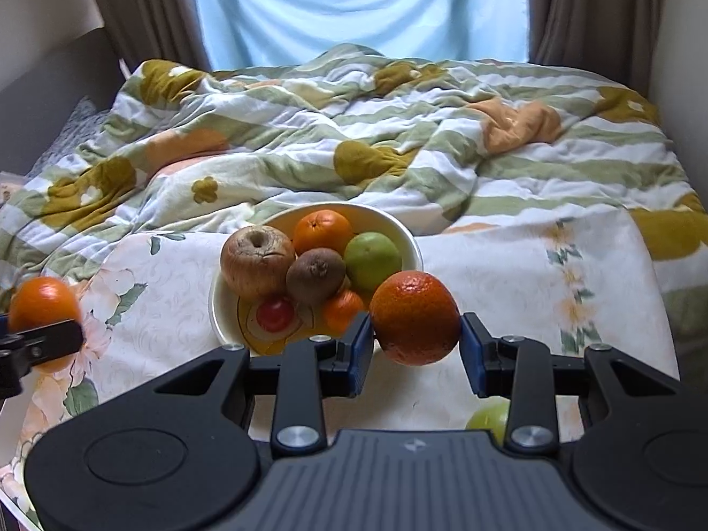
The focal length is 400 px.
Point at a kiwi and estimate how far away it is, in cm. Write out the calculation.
Pixel: (316, 275)
Opposite edges: (291, 296), (340, 255)
Size in the image = √((340 − 291)² + (296 − 255)²) = 64 px
Actual size ≈ 5.2 cm
Depth = focal length × actual size ÷ size in the image = 400 × 5.2 ÷ 64 = 32.5 cm
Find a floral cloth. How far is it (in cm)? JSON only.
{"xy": [541, 272], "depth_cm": 35.8}
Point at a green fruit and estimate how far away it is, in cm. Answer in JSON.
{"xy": [488, 417], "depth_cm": 22.7}
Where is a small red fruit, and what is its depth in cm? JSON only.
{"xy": [276, 315], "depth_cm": 31.8}
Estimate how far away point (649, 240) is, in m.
0.50
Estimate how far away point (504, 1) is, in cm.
126.7
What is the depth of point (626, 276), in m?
0.34
